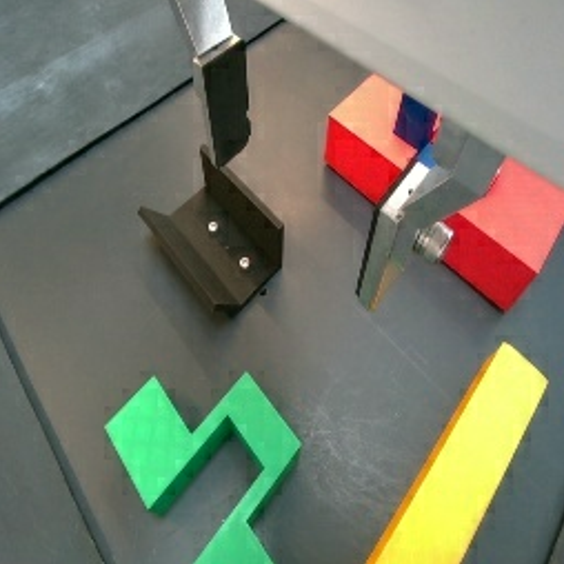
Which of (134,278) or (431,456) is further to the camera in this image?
(134,278)

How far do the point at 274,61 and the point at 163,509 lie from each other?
1.547 ft

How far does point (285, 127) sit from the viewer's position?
1.494 ft

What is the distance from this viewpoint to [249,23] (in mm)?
540

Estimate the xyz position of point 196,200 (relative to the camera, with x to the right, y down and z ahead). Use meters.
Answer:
(-0.097, -0.069, 0.391)

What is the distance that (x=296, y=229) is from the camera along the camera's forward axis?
0.381 meters

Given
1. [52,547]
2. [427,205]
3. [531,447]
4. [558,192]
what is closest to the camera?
[427,205]

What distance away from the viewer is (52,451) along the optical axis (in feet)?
0.879

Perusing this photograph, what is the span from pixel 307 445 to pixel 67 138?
0.404 metres

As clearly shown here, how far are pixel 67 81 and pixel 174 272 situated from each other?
0.964 feet

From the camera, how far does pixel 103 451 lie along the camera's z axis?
10.89 inches

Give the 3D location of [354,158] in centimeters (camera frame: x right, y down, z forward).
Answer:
(8.0, -10.3, 38.6)

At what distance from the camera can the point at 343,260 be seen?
364 millimetres

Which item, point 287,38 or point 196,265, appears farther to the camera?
point 287,38

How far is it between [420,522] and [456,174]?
0.200 meters

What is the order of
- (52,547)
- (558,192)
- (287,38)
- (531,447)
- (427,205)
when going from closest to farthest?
(427,205)
(52,547)
(531,447)
(558,192)
(287,38)

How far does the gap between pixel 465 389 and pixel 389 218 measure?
9.76 inches

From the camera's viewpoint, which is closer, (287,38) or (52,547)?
(52,547)

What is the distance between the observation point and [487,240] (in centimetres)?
31.3

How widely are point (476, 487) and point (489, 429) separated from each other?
0.035m

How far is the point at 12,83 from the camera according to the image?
1.541 feet

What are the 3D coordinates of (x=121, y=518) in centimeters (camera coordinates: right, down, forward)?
(-12.1, 13.4, 25.6)

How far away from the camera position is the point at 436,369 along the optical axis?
1.027 ft
